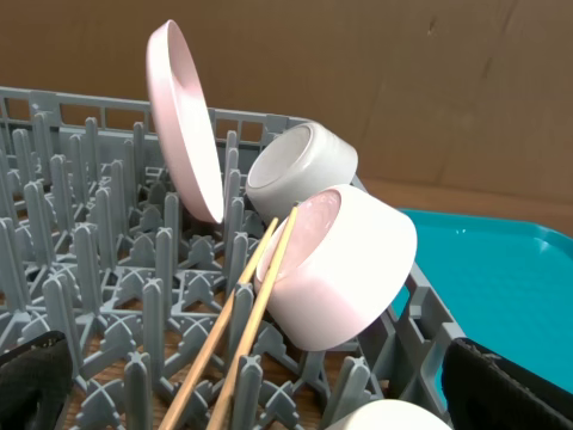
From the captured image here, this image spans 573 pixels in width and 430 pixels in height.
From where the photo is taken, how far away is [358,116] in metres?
0.587

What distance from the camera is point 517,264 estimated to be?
470mm

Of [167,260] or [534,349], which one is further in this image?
[534,349]

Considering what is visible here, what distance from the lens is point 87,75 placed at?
534 mm

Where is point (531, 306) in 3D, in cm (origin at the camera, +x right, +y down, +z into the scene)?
(24.6, 9.2, 40.5)

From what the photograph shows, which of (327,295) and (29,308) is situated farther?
(29,308)

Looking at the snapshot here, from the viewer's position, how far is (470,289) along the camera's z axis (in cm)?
41.1

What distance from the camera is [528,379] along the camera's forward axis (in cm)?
7.4

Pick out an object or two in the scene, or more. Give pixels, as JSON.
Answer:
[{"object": "plate", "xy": [184, 120]}]

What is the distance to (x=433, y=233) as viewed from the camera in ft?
1.648

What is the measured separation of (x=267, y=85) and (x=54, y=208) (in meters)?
0.331

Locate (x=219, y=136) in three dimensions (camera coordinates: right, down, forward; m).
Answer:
(-0.089, -0.102, 0.502)

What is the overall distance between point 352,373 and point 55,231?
1.034ft

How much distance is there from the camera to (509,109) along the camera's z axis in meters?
0.595

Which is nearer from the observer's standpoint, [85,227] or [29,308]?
[85,227]

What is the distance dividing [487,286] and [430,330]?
231 mm

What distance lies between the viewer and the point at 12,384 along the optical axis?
2.73 inches

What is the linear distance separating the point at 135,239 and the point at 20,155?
0.516ft
